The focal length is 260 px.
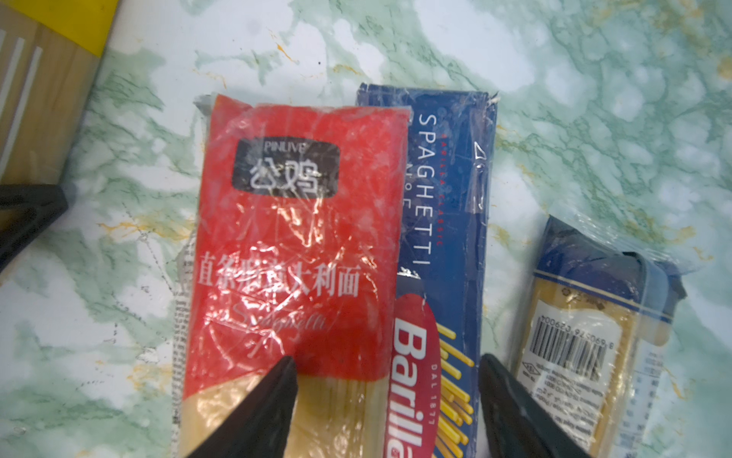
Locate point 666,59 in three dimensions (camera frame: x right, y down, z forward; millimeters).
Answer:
(179, -98, 163)

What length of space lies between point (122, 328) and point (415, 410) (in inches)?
6.92

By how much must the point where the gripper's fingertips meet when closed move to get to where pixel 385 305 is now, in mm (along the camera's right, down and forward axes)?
(1, -19, 8)

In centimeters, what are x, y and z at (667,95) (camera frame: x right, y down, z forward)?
(17.9, -7.6, 16.2)

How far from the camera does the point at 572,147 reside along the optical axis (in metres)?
0.161

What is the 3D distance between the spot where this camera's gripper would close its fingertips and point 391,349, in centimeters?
2.3

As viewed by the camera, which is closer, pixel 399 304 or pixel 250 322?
pixel 250 322

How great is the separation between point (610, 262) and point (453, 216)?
86mm

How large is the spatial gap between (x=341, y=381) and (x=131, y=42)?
217mm

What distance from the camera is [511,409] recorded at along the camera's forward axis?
0.224 feet

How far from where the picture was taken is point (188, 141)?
6.10 inches

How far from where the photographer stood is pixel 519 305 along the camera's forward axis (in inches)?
6.25

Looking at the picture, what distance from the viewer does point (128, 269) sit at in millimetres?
153

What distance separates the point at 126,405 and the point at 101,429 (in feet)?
0.062

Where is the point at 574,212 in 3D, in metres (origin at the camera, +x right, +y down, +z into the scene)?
(0.113, -0.006, 0.154)

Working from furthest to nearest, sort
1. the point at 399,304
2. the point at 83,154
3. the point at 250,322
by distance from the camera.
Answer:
the point at 83,154, the point at 399,304, the point at 250,322

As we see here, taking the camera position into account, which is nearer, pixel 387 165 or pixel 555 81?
pixel 387 165

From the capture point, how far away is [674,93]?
0.163 meters

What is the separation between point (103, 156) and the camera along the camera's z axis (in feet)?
0.504

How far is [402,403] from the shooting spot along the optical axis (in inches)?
4.57

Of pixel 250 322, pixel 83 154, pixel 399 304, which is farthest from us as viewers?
pixel 83 154

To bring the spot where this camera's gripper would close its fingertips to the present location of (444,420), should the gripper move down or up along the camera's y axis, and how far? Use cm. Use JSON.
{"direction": "down", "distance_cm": 3.6}

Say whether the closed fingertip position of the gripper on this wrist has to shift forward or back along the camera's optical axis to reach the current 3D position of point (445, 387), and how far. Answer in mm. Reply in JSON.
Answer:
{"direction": "forward", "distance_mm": 27}

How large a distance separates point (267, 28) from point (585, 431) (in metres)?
0.270

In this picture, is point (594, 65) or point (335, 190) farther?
point (594, 65)

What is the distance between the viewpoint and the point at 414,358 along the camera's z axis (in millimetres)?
117

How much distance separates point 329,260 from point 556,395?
0.434ft
